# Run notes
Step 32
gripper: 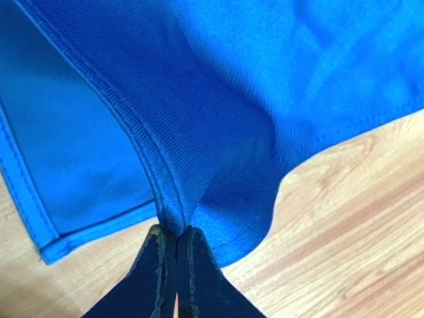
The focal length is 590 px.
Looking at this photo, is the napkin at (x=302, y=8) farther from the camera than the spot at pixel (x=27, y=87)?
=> Yep
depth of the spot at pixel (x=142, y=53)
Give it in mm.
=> 195
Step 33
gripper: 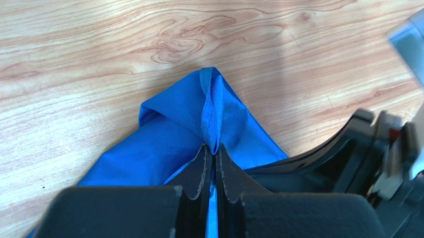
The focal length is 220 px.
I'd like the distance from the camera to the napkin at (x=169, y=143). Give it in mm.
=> 191
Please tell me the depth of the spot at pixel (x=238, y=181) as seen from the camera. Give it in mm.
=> 82
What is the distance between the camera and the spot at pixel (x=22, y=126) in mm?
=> 156
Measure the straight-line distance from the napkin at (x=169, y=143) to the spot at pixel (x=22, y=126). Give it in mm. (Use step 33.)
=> 108
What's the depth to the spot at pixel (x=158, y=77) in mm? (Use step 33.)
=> 182
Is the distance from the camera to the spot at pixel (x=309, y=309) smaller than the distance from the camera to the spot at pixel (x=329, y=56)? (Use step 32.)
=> Nope
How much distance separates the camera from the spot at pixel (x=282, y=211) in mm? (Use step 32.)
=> 267
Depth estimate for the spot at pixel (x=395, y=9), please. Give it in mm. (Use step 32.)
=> 242
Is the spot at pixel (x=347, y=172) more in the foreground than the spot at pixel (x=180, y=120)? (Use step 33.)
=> Yep
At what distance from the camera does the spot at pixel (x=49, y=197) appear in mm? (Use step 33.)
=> 173
